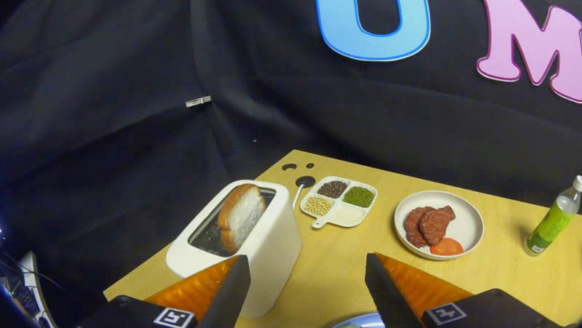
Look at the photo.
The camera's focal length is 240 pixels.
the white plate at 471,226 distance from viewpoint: 39.3 cm
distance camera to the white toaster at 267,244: 29.4 cm
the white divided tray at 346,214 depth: 49.9 cm
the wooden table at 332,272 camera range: 38.8 cm
